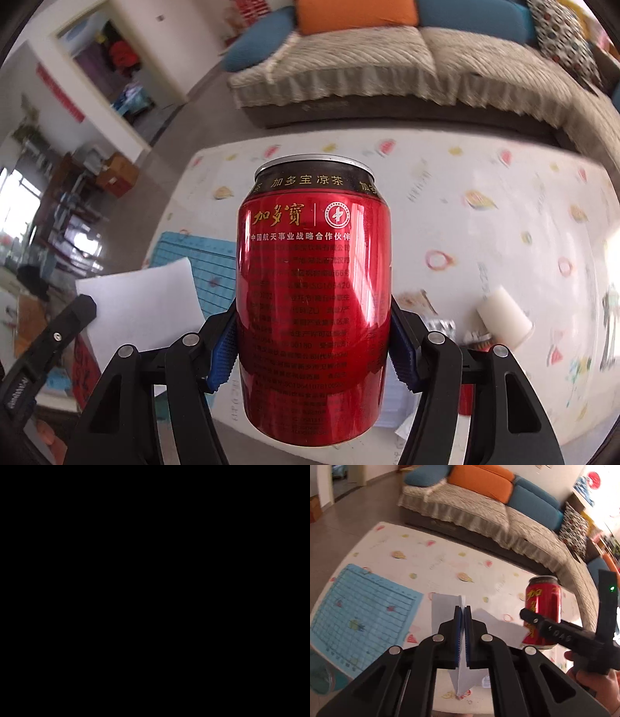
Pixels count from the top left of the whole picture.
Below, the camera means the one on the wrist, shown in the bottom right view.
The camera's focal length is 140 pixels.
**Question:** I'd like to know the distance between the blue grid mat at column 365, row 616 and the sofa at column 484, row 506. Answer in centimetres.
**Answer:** 121.3 centimetres

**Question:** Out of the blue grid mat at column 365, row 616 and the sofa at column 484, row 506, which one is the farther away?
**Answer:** the sofa

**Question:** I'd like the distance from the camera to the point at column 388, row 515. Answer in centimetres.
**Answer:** 125.3 centimetres

